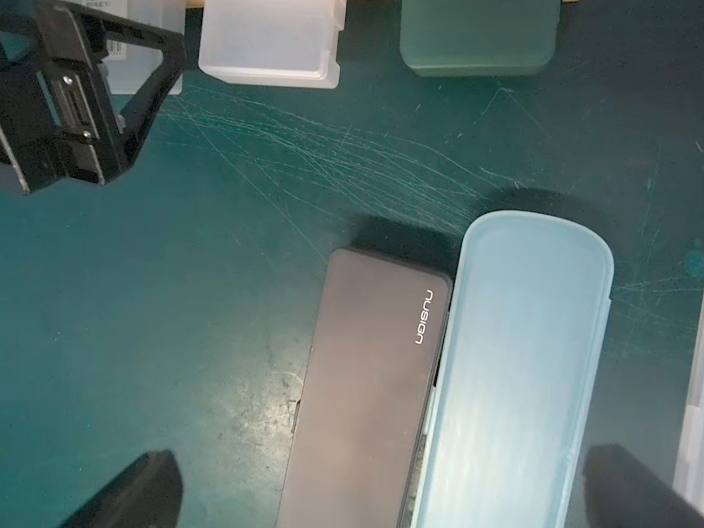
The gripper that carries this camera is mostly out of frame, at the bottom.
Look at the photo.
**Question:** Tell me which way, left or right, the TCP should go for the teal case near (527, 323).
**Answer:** right

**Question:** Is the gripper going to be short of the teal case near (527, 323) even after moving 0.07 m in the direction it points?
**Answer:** yes

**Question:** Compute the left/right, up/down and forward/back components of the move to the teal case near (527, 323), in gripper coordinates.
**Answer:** right 0.078 m, down 0.050 m and forward 0.121 m

